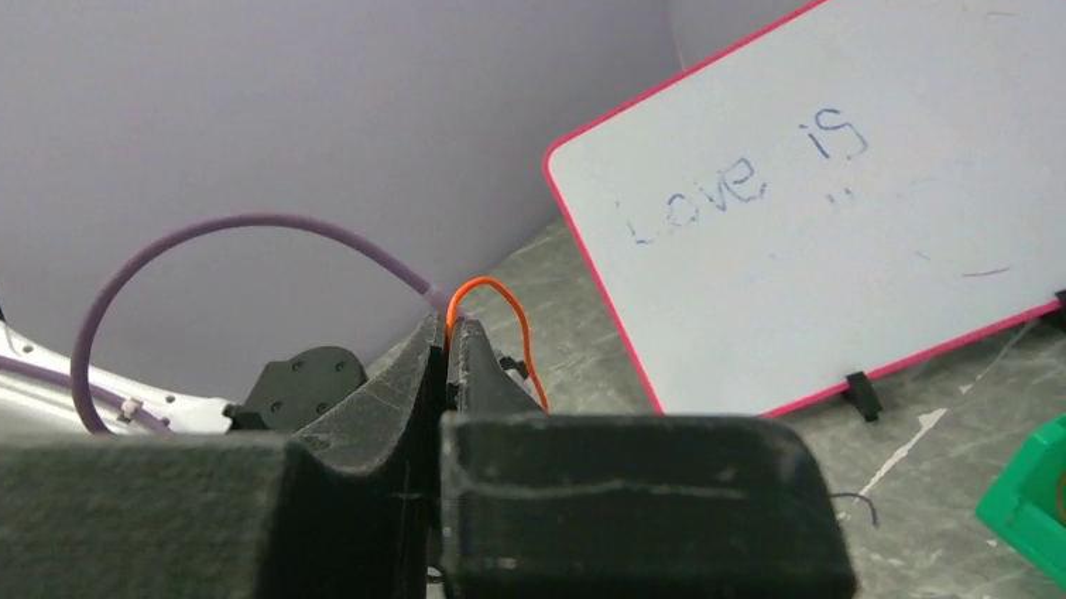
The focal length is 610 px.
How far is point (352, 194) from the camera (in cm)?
73.4
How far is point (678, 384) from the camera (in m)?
0.515
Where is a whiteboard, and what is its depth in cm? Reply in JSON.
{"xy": [813, 199], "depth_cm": 49.9}
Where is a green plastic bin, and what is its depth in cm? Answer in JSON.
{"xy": [1018, 506], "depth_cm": 35.1}
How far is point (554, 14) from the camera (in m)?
0.780
